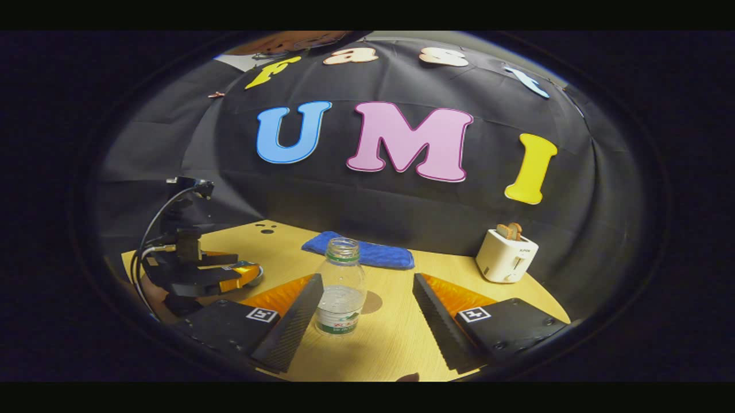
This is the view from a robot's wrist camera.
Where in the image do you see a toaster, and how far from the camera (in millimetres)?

(506,255), 411 mm

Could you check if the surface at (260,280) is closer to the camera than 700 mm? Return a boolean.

True

